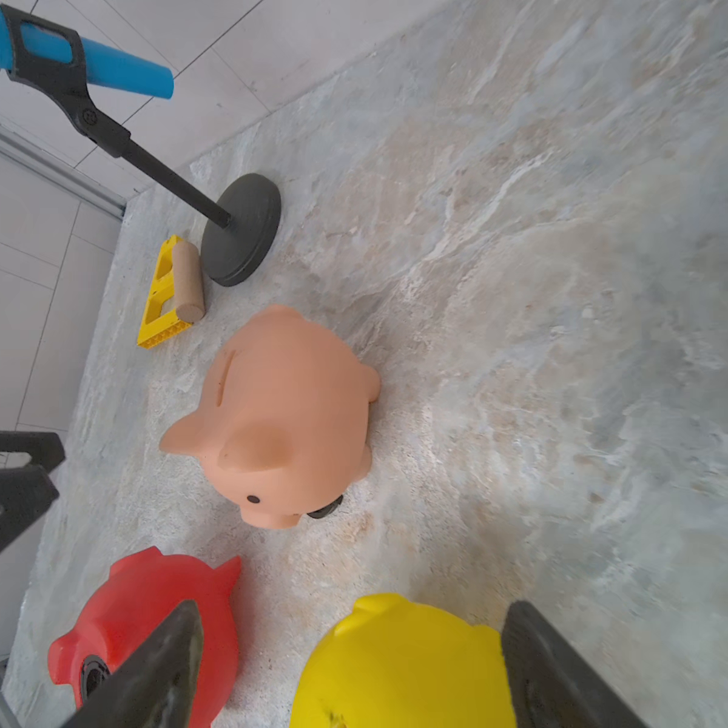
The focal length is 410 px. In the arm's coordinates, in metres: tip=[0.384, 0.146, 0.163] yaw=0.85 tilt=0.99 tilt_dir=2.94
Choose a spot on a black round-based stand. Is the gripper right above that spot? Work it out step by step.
Black round-based stand: pixel (233, 249)
Spot straight below the gripper: (531, 581)
Error right in the image ≈ -0.250 m
Error up in the image ≈ 0.285 m
Image right, in the arm's axes = (cos(yaw), sin(yaw)) = (cos(0.85), sin(0.85)) = (0.660, 0.751)
Image up, in the arm's axes = (-sin(yaw), cos(yaw)) = (-0.751, 0.660)
Move = error right × image right + error up × image up = -0.250 × (0.660, 0.751) + 0.285 × (-0.751, 0.660) = (-0.379, 0.000) m
Target = tip + move = (0.384, 0.146) + (-0.379, 0.000) = (0.005, 0.146) m
Length of the move = √((-0.379)² + 0.000²) = 0.379 m
Lined up (within 0.02 m)? 0.379 ≥ 0.02, so no
